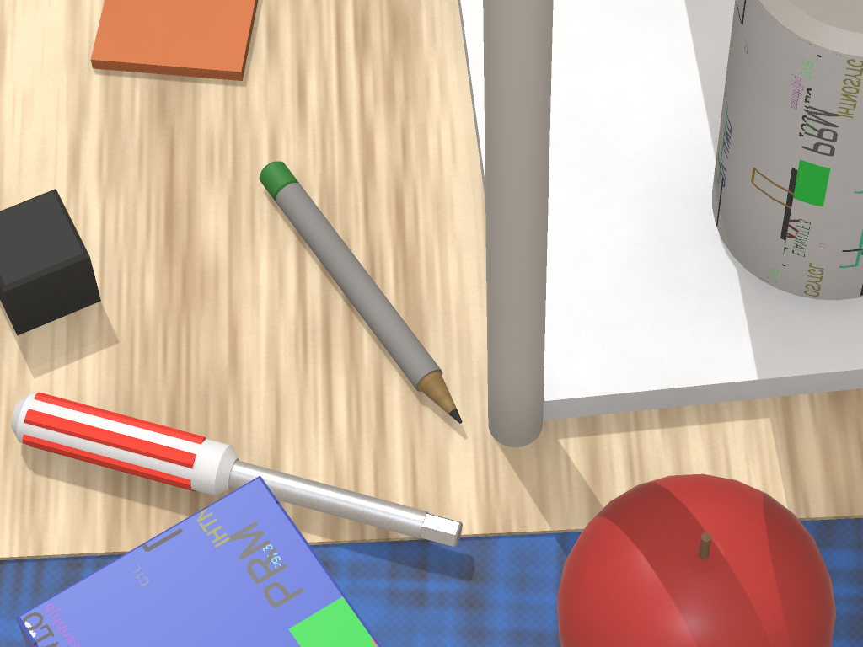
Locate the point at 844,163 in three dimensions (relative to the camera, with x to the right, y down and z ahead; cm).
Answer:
(10.9, -4.2, 68.2)

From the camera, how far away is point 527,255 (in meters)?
0.650

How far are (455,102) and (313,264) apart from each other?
0.238ft

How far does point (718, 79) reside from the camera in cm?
78.6

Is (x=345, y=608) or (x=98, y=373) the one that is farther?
(x=98, y=373)

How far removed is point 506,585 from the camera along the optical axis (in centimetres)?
71.4

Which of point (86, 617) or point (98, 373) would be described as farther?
point (98, 373)

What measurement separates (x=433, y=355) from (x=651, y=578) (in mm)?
132

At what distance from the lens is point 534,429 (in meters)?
0.730

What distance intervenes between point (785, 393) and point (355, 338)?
0.125 metres

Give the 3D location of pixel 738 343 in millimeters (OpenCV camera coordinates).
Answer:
(87, 6, 738)

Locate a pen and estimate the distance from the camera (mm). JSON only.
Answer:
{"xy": [357, 286], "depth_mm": 754}

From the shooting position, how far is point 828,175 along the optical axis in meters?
0.688

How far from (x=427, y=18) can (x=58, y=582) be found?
0.719 feet

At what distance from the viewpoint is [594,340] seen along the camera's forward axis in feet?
2.426

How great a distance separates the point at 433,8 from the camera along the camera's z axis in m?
0.817

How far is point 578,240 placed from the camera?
757 mm

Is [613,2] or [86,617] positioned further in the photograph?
[613,2]
